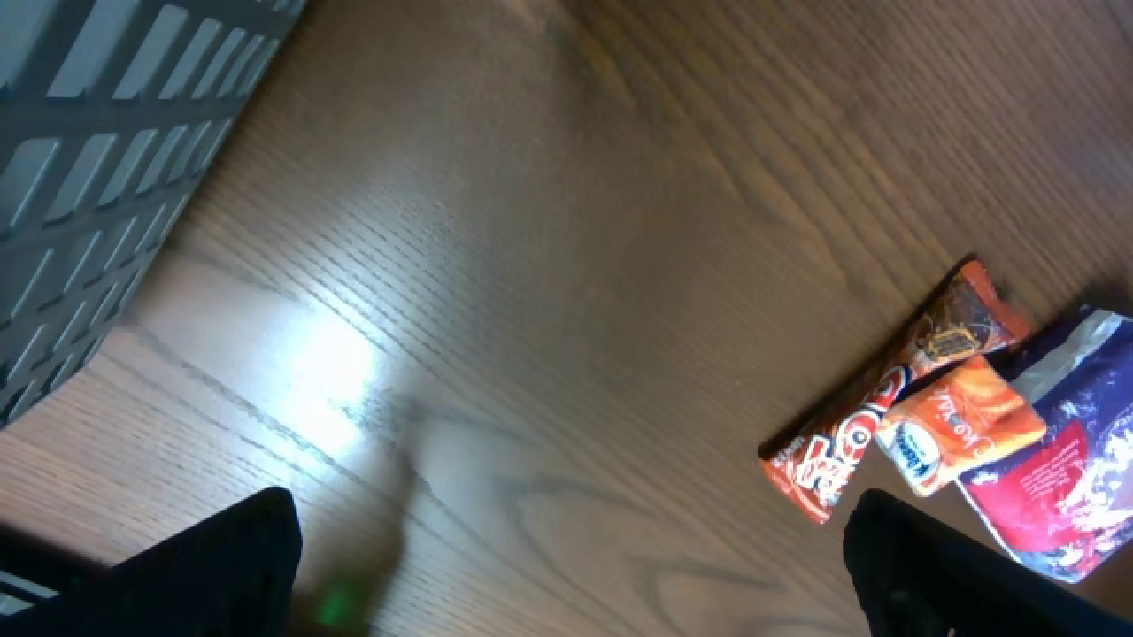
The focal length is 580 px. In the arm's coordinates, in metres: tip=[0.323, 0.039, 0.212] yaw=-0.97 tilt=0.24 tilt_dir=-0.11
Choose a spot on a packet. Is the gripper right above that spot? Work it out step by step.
Packet: pixel (965, 422)
Going straight down, the gripper lands at: (503, 268)
Gap right in the picture ~ 0.248 m
Gap up in the picture ~ -0.078 m
Picture right, in the arm's axes = (cos(yaw), sin(yaw)) = (cos(-0.97), sin(-0.97)) = (0.565, -0.825)
Picture up, in the arm's axes = (-sin(yaw), cos(yaw)) = (0.825, 0.565)
Move = gap right * picture right + gap up * picture up = 0.248 * (0.565, -0.825) + (-0.078) * (0.825, 0.565) = (0.076, -0.249) m
Target = tip + move = (0.323, 0.039) + (0.076, -0.249) = (0.399, -0.210) m
Distance to move = sqrt(0.076**2 + (-0.249)**2) = 0.260 m
Lined up (within 0.02 m)? 0.260 >= 0.02, so no
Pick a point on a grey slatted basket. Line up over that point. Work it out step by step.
Grey slatted basket: pixel (131, 73)
Going straight down, the gripper lands at: (503, 268)
Gap right in the picture ~ -0.094 m
Gap up in the picture ~ 0.077 m
Picture right, in the arm's axes = (cos(yaw), sin(yaw)) = (cos(-0.97), sin(-0.97)) = (0.565, -0.825)
Picture up, in the arm's axes = (-sin(yaw), cos(yaw)) = (0.825, 0.565)
Move = gap right * picture right + gap up * picture up = -0.094 * (0.565, -0.825) + 0.077 * (0.825, 0.565) = (0.010, 0.121) m
Target = tip + move = (0.323, 0.039) + (0.010, 0.121) = (0.333, 0.160) m
Distance to move = sqrt(0.010**2 + 0.121**2) = 0.121 m
Lined up to begin with (within 0.02 m)? 0.121 >= 0.02, so no
